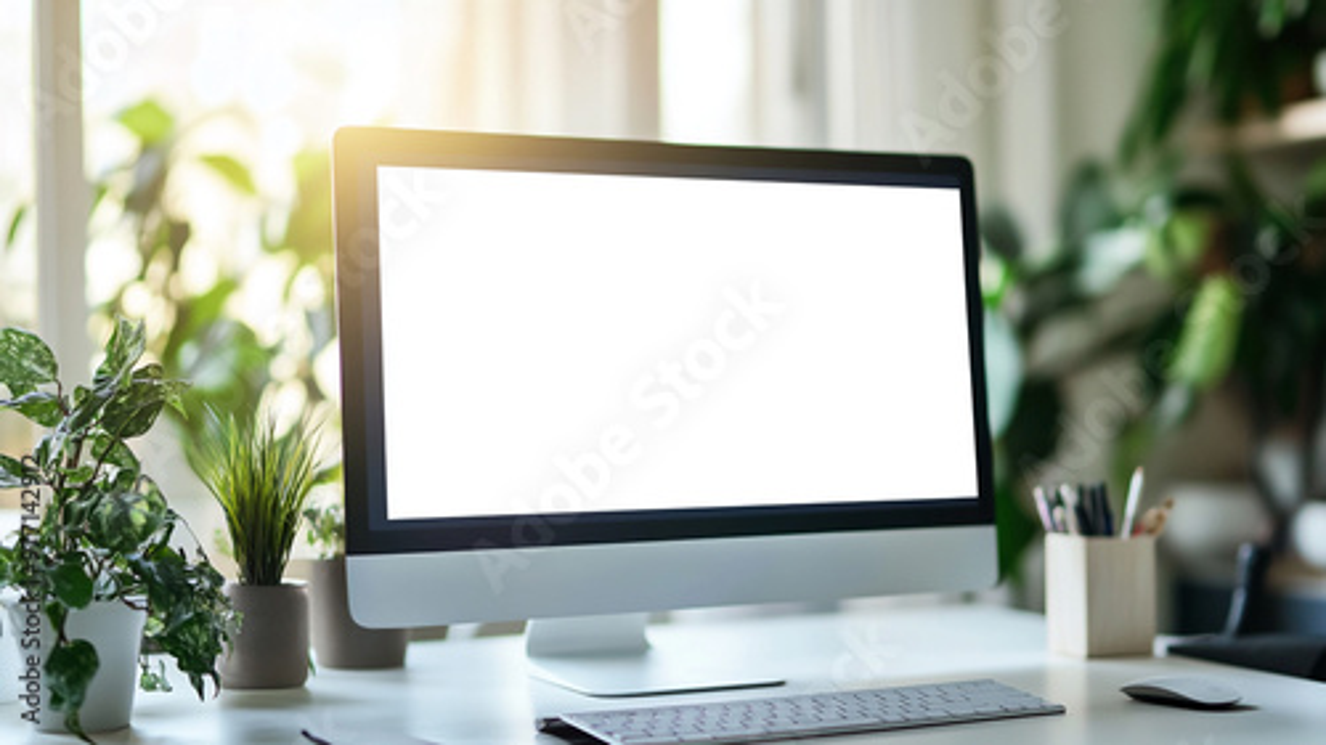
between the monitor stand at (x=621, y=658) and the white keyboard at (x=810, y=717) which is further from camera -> the monitor stand
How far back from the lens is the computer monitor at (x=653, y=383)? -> 6.2 feet
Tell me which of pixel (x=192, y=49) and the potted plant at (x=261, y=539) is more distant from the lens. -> pixel (x=192, y=49)
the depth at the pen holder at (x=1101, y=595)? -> 6.6 feet
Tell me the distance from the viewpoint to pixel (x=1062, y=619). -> 6.7 feet
